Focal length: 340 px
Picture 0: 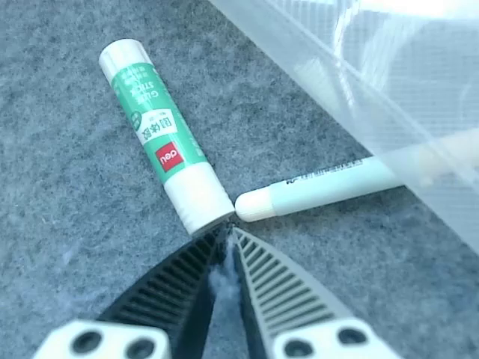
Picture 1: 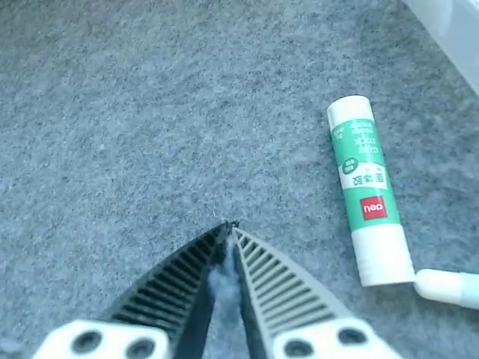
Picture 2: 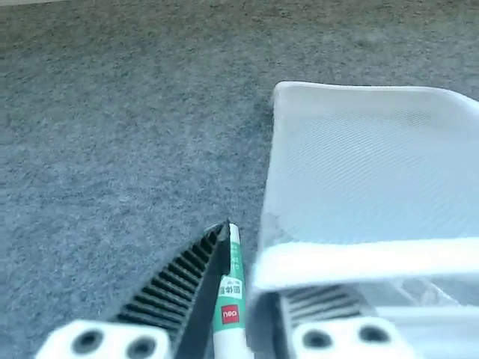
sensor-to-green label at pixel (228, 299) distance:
17.6 centimetres
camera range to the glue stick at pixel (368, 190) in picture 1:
13.5 centimetres
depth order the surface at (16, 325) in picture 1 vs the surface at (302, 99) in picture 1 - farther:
The surface at (16, 325) in picture 1
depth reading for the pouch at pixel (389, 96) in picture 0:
11.7 centimetres
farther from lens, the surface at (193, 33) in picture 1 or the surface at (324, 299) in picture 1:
The surface at (193, 33) in picture 1
